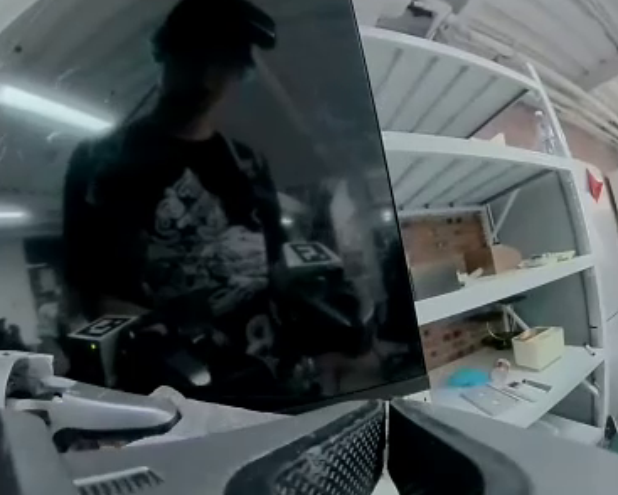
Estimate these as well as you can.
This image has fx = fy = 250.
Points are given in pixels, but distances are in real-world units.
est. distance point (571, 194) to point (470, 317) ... 35.4 in
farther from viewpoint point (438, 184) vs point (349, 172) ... point (438, 184)
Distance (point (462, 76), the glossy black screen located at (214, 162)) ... 48.4 in
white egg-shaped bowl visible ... no
